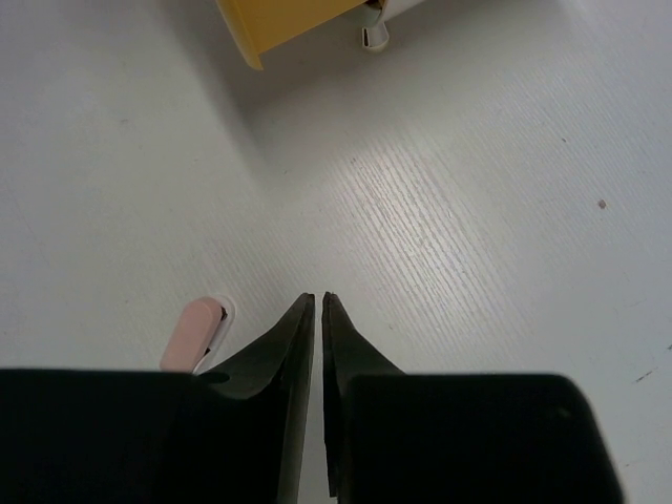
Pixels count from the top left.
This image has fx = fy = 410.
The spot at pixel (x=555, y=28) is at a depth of twelve inches.
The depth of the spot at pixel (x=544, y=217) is twelve inches.
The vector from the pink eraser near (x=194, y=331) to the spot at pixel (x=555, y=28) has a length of fourteen inches.
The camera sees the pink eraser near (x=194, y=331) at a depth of eleven inches.
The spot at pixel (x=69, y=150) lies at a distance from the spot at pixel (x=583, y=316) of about sixteen inches.
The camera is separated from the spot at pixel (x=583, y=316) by twelve inches.
